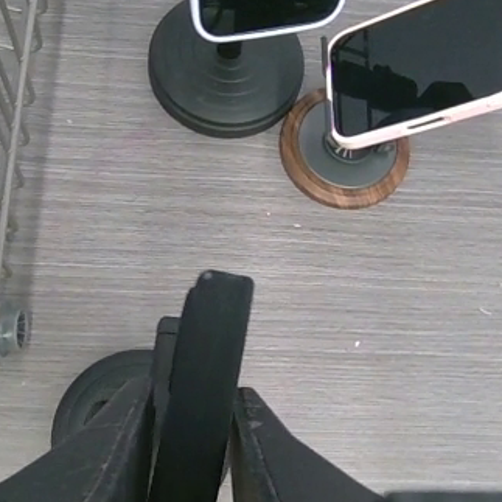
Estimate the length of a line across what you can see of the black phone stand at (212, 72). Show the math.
Physical size ≈ 10.8 cm
Endpoints: (150, 52), (296, 100)
Size in pixels = √((296 - 150)² + (100 - 52)²) = 154 px
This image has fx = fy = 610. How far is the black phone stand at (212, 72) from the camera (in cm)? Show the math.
Depth = focal length × physical size / size in pixels = 610 × 10.8 / 154 = 42.8 cm
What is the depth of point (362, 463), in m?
0.39
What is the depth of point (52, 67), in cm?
43.1
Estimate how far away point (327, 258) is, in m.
0.42
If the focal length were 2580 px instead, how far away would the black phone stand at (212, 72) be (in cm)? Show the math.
Depth = focal length × physical size / size in pixels = 2580 × 10.8 / 154 = 180.9 cm
